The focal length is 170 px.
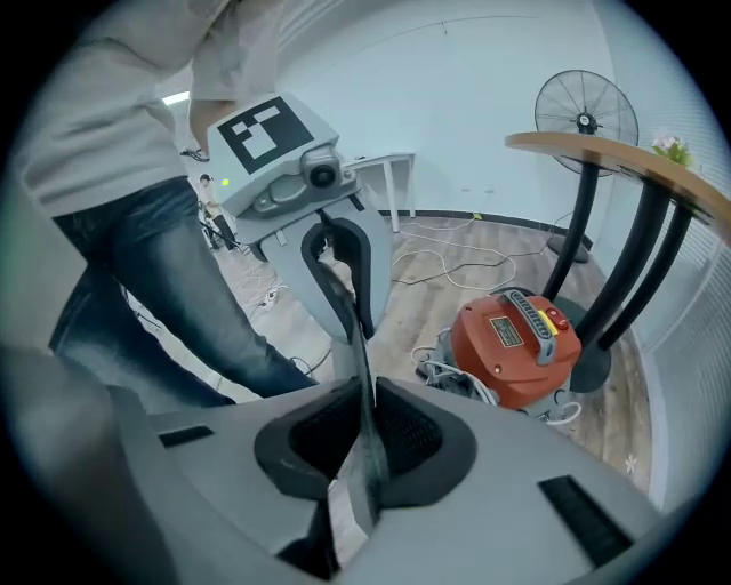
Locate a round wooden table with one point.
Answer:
(616, 154)

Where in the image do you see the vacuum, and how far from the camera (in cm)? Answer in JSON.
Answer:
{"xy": [521, 343], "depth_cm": 22.1}

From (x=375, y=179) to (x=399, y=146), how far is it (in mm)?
493

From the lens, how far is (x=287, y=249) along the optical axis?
11.3 centimetres

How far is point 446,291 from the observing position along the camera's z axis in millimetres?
965

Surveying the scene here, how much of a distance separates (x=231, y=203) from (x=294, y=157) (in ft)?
0.170

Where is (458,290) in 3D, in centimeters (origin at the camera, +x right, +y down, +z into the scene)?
(53.1, -1.9, 95.1)

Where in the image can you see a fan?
[585,114]

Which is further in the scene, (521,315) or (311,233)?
(521,315)

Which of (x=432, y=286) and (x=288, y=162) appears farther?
(x=432, y=286)

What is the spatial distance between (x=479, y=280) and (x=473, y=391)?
3.144ft

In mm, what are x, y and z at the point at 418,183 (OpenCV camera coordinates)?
(596, -1319, 1808)

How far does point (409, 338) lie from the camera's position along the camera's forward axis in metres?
0.787

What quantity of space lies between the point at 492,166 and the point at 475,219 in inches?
23.90

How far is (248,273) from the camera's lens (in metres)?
1.811

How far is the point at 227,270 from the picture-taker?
2.142 m

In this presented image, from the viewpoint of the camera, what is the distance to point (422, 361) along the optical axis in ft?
2.153

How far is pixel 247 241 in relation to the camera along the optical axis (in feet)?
0.354

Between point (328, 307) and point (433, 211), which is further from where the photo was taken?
point (433, 211)

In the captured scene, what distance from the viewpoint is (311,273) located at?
113 mm
